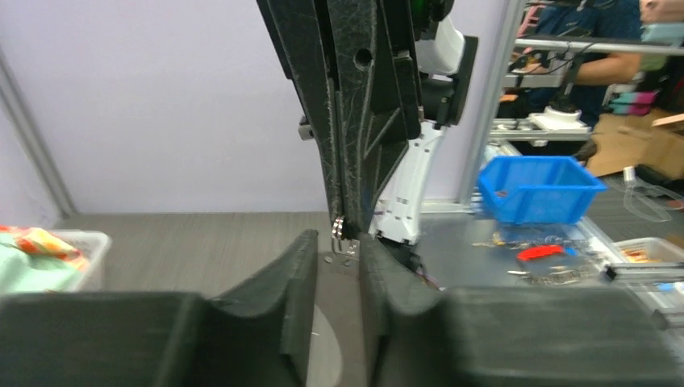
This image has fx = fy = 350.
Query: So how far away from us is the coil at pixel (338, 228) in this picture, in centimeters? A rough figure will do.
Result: 15 centimeters
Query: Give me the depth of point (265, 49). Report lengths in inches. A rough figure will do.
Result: 28 inches
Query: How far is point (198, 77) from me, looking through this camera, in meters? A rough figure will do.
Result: 0.73 meters
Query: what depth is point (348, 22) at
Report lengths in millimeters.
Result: 154 millimeters
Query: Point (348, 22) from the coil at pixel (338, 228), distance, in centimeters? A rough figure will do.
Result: 9 centimeters
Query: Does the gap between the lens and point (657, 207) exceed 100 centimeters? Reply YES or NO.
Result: YES
